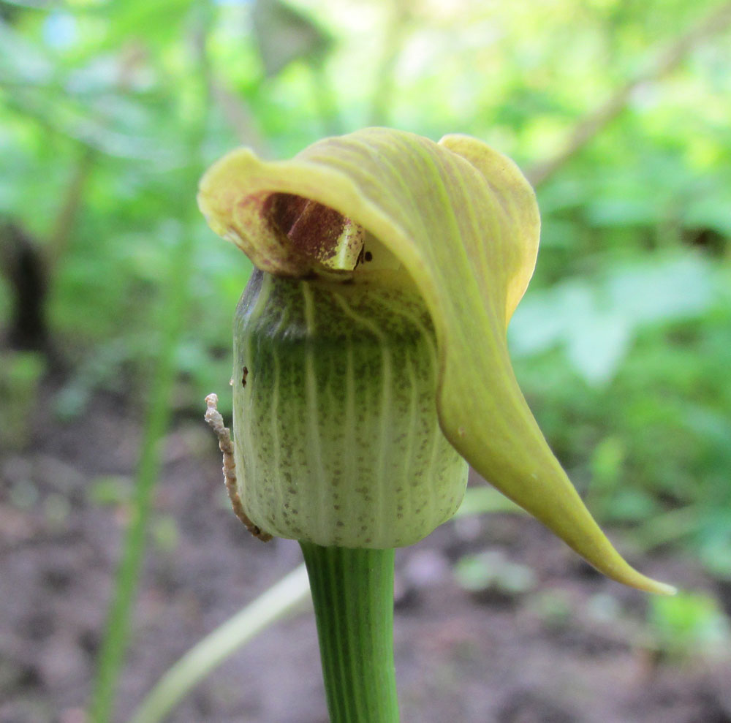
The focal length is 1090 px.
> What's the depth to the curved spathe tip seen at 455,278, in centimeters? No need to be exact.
7
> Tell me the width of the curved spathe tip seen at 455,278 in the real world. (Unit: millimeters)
17
